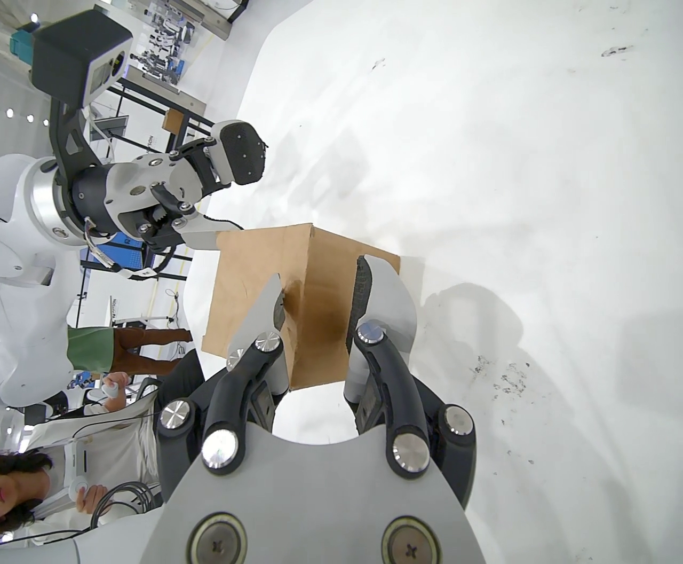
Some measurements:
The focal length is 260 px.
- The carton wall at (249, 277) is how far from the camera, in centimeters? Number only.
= 14
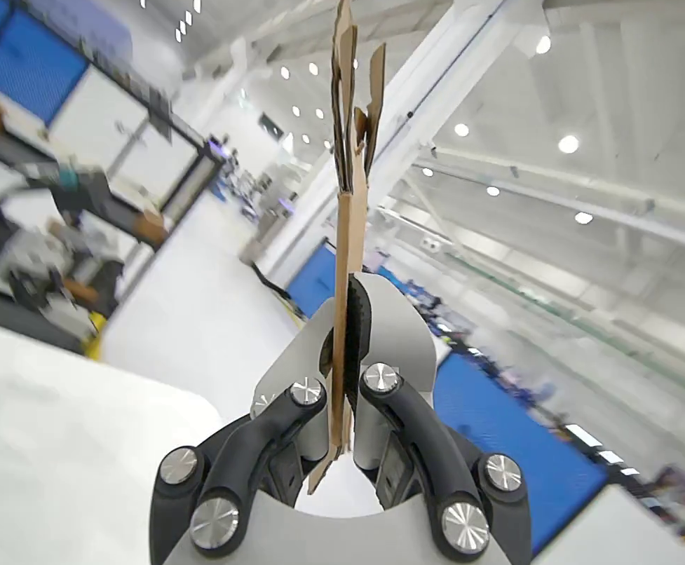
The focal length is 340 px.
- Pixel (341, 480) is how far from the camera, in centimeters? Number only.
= 197
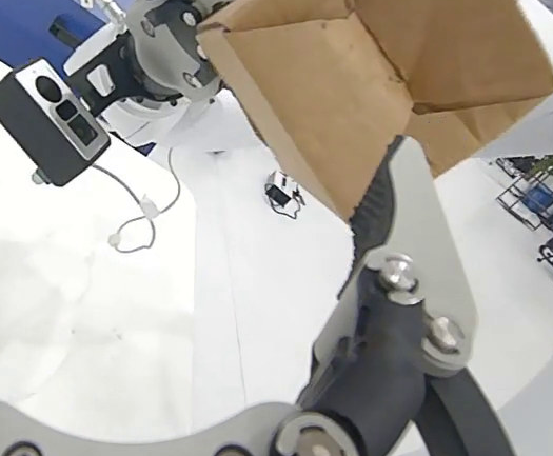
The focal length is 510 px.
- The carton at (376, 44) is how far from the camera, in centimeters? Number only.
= 17
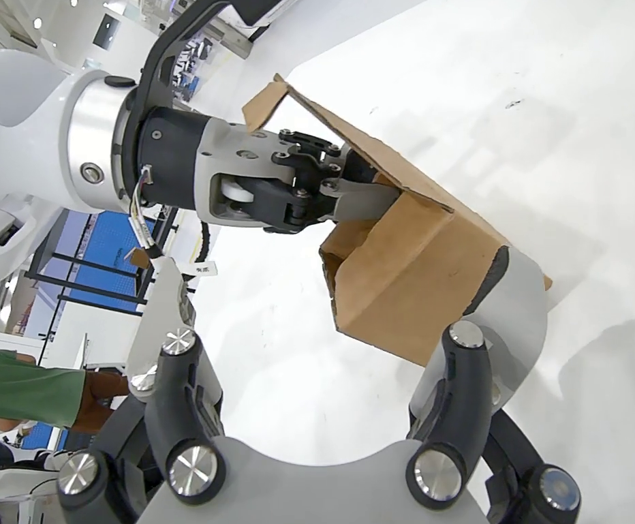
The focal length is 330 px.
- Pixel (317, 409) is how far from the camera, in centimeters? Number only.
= 29
